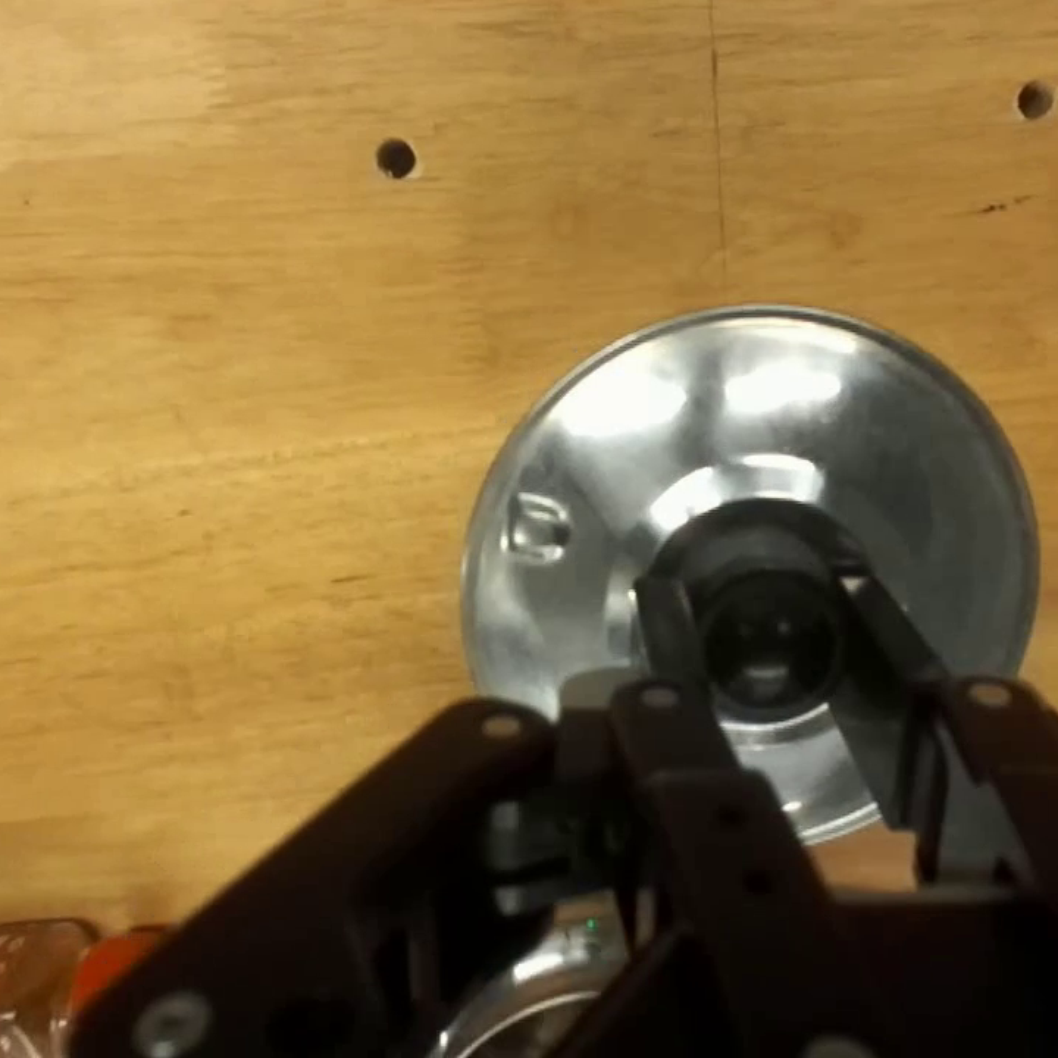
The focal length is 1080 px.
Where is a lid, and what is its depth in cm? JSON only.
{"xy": [757, 401], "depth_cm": 16.6}
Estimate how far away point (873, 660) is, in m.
0.15
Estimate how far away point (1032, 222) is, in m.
0.28
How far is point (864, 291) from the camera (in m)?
0.28
